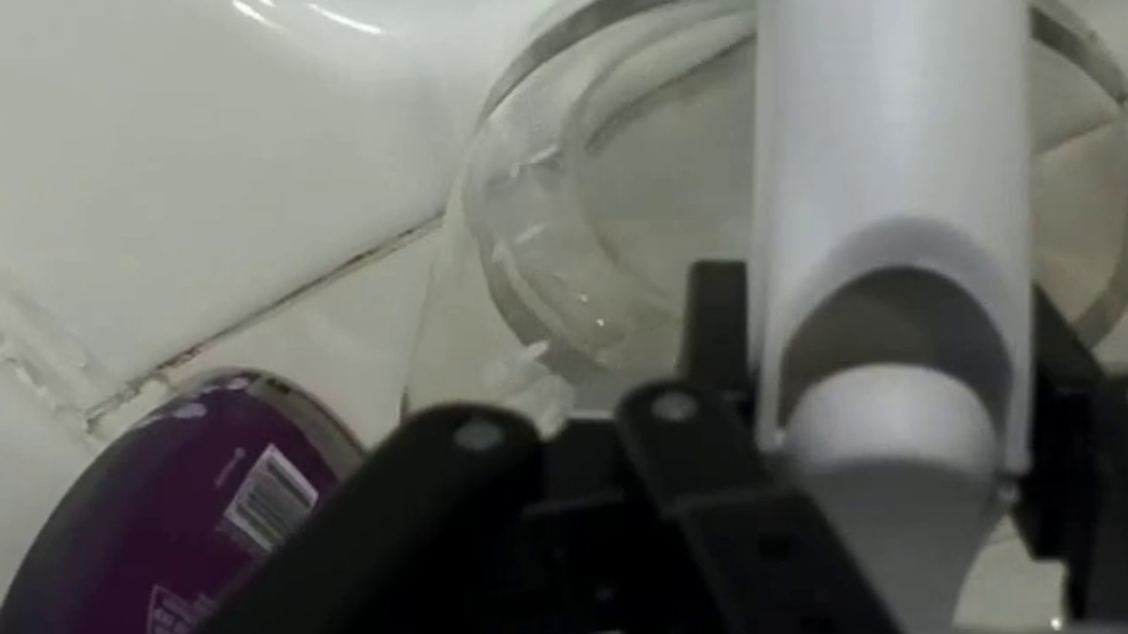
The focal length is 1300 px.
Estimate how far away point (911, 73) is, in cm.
14.3
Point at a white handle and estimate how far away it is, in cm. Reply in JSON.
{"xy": [893, 20], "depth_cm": 14.6}
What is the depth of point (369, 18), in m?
0.319
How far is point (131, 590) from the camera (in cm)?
29.0
